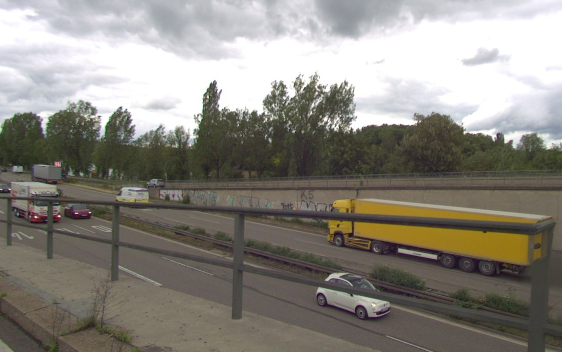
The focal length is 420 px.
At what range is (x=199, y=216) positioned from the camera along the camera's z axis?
5299 centimetres

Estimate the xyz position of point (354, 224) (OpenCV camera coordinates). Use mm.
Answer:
(5953, 3745, 33497)

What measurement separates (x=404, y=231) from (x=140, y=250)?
1940cm

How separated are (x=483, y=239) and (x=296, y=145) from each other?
40.4 meters

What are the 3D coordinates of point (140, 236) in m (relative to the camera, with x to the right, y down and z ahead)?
(-12.12, 5.12, 37.41)

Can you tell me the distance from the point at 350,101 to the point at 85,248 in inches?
1735

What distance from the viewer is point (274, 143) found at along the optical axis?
78011 mm

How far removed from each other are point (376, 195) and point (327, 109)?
2780cm

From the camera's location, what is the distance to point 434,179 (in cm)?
4140

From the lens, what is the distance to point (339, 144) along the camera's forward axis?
54515 mm

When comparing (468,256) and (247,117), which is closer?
(468,256)

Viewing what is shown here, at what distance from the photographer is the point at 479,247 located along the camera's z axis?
86.3 ft

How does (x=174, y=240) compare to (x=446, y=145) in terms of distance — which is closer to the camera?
(x=174, y=240)

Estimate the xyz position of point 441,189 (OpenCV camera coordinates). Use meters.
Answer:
(13.39, 1.09, 34.24)

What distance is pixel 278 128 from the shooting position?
63326 millimetres

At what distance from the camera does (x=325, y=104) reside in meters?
62.4

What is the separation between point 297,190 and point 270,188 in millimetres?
4655

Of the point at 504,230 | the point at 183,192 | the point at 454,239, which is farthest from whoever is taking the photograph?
the point at 183,192

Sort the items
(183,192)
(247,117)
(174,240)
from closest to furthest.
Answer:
(174,240) → (183,192) → (247,117)

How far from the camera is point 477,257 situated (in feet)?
86.4

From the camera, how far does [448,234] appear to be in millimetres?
27840

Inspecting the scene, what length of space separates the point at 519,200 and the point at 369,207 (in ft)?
36.0
